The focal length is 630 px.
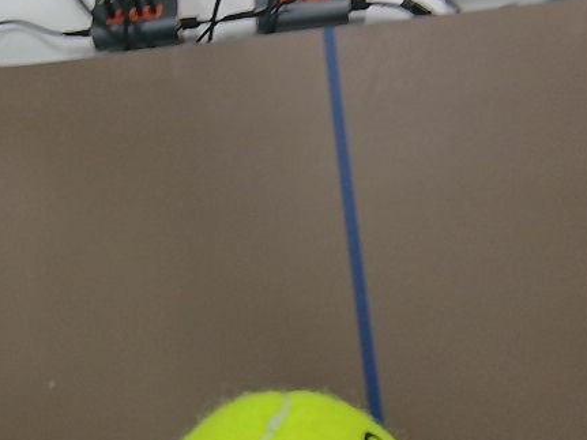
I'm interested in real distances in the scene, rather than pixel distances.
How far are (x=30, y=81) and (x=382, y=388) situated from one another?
15.76 inches

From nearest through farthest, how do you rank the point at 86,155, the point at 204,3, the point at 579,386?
1. the point at 579,386
2. the point at 86,155
3. the point at 204,3

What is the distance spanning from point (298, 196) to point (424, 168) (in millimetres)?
105

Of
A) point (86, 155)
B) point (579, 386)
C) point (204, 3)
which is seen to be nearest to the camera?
point (579, 386)

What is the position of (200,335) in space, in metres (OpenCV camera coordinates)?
(-0.075, 0.093, 0.504)

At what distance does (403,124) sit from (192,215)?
19.2 centimetres

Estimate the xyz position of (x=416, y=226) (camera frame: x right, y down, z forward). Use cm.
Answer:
(9.8, 0.5, 51.6)

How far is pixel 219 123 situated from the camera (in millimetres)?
535

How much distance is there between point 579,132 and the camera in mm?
525

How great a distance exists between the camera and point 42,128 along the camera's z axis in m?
0.537

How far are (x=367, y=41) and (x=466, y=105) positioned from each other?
100 millimetres

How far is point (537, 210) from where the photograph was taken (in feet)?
1.692

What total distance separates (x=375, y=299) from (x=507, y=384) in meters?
0.115

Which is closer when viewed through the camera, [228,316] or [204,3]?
[228,316]

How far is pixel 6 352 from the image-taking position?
1.655 feet

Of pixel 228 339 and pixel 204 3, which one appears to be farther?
pixel 204 3

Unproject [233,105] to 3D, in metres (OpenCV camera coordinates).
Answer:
(-0.052, -0.099, 0.538)

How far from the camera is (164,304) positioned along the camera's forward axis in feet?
1.670

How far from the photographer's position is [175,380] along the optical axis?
0.499 metres

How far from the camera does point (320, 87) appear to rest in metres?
0.539

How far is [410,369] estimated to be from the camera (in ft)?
1.632

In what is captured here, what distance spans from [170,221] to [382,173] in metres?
0.179

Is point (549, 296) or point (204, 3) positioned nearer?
point (549, 296)
